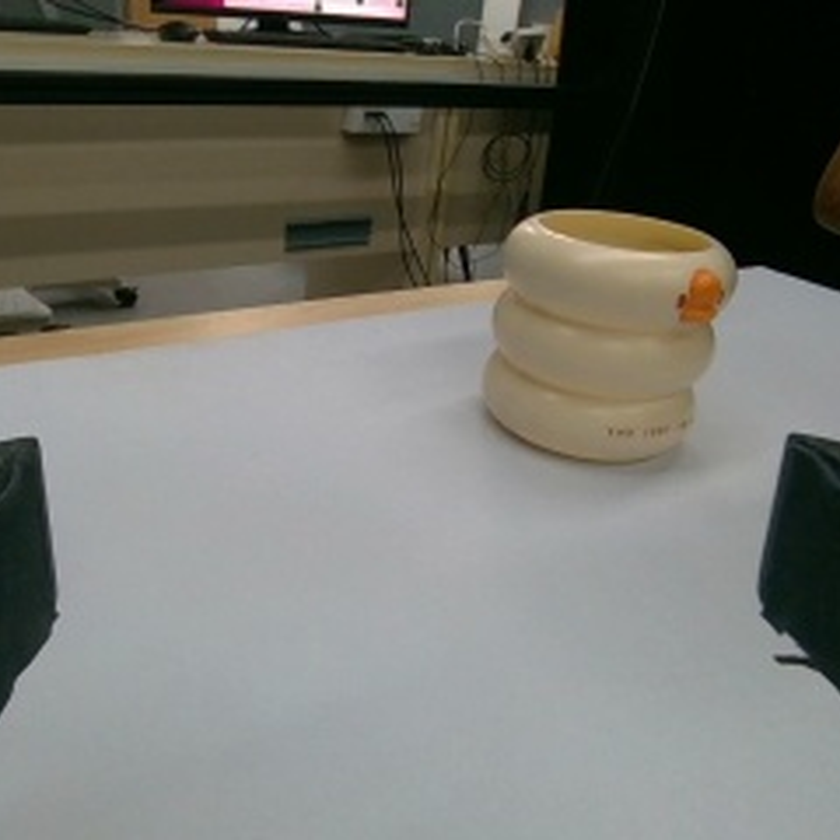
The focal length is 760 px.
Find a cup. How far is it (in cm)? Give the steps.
Position in the image: (624, 278)
Opposite edges: (496, 318), (710, 353)
Size in pixels = sqrt((710 - 496)**2 + (353 - 318)**2) = 217 px
Real size ~ 9.4 cm
Distance from the camera = focal length * real size / size in pixels = 760 * 9.4 / 217 = 32.9 cm
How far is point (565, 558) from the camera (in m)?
0.289
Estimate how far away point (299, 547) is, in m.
0.286
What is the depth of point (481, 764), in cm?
20.5
